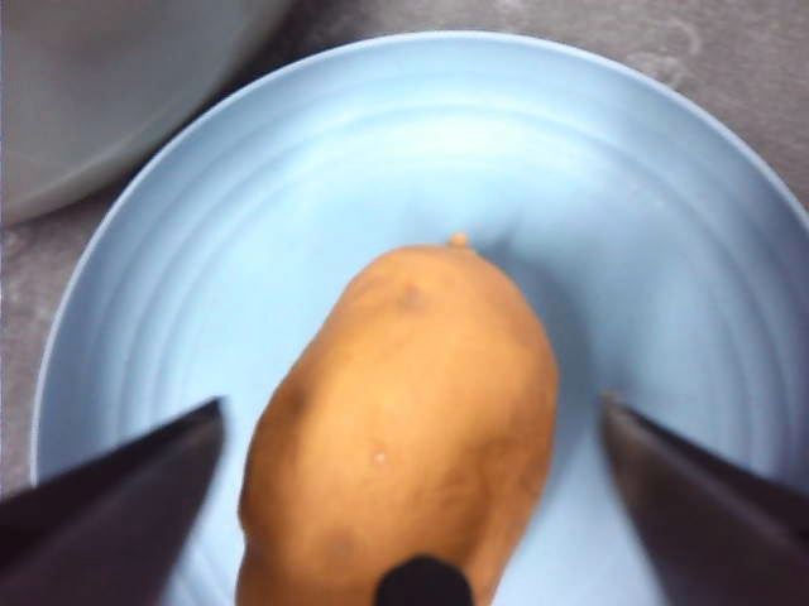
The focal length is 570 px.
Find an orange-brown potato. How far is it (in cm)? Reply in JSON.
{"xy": [400, 447], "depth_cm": 10.1}
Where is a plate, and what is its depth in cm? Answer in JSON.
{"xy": [652, 240], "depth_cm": 15.3}
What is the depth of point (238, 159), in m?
0.16
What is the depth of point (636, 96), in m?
0.14
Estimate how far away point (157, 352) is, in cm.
16.5
